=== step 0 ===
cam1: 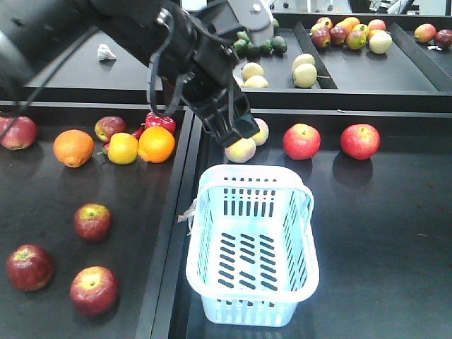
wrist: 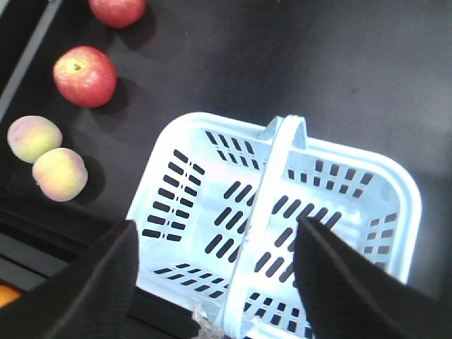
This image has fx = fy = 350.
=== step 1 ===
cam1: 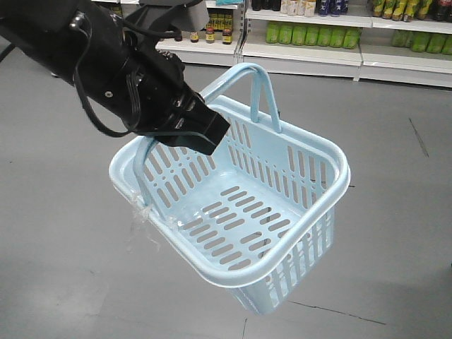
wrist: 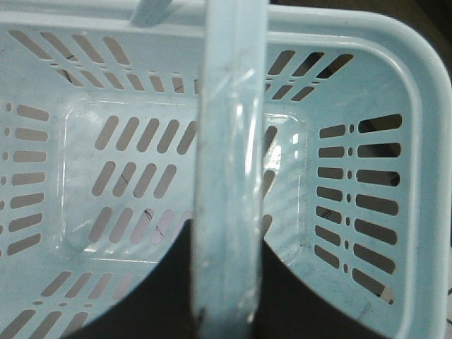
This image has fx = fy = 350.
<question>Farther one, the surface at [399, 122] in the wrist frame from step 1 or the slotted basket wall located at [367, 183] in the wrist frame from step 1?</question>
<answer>the slotted basket wall located at [367, 183] in the wrist frame from step 1</answer>
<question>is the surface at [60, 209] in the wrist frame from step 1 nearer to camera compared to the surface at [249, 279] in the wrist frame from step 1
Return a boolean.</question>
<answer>false</answer>
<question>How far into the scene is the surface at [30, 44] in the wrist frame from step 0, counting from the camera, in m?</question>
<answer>0.602 meters</answer>
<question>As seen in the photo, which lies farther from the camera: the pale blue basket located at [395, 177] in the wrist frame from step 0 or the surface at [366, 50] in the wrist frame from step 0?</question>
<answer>the surface at [366, 50] in the wrist frame from step 0</answer>
